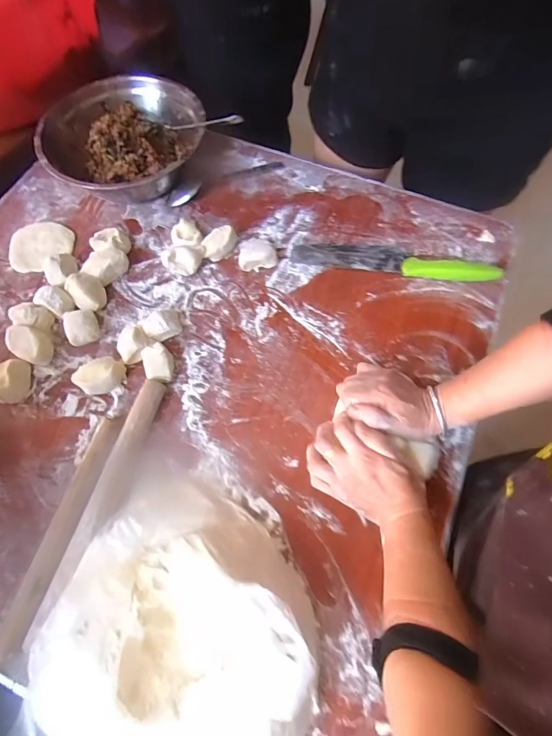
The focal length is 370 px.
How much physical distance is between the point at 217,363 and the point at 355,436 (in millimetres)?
203

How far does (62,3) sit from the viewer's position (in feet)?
1.673

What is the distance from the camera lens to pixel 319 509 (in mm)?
414

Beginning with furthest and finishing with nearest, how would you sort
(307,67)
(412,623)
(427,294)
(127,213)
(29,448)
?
(307,67)
(127,213)
(427,294)
(29,448)
(412,623)

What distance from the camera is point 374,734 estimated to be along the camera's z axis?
348mm

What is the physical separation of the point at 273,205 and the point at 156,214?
0.182 meters

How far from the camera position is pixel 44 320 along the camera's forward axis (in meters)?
0.485

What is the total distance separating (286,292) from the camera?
20.41 inches

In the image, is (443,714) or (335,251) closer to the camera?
(443,714)

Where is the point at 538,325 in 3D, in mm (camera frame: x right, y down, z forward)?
(229, -37, 322)

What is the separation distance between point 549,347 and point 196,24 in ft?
2.501

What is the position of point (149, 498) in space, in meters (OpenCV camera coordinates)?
(-0.136, 0.141, 0.400)

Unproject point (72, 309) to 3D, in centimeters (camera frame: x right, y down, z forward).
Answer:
(-27.1, -7.8, 49.4)

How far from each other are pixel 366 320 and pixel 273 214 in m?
0.227

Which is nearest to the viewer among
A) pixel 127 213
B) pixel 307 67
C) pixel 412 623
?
pixel 412 623

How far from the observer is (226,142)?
0.629 meters

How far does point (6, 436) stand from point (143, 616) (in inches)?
10.68

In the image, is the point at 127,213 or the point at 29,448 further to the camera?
the point at 127,213

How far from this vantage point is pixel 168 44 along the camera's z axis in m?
0.703

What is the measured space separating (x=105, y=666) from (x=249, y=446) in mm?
229

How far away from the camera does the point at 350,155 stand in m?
0.638

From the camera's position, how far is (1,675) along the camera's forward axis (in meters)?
0.359

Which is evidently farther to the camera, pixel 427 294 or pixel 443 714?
pixel 427 294
